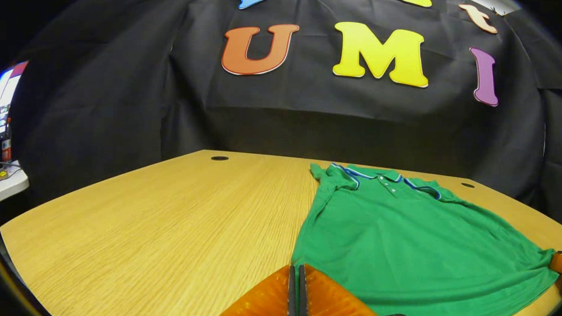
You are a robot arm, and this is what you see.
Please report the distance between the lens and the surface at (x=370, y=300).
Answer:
9.3 cm
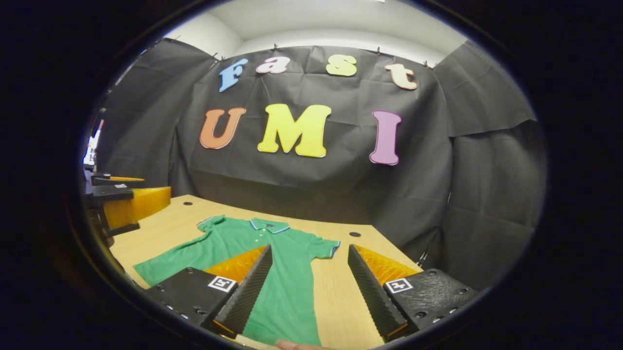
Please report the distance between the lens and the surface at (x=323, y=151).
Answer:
70.7 cm
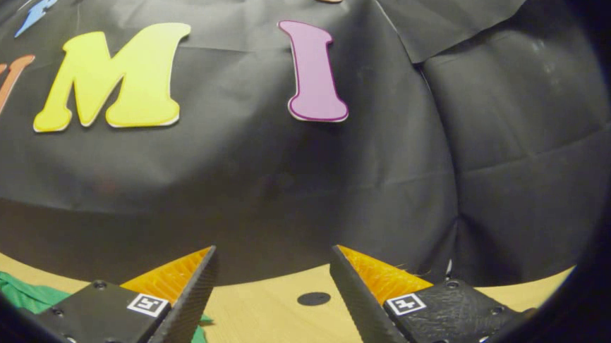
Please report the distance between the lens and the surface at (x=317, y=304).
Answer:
30.5 cm
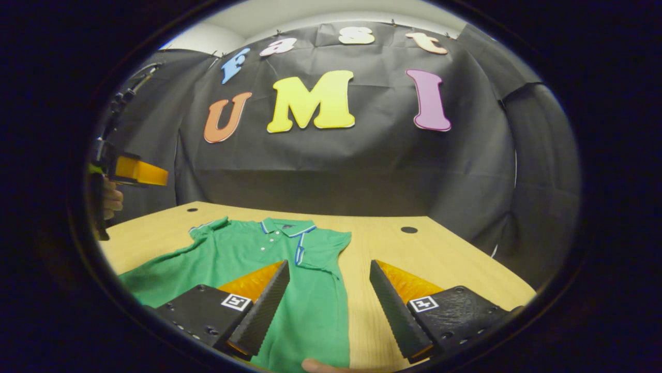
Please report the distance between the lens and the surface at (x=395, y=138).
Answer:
49.5 cm
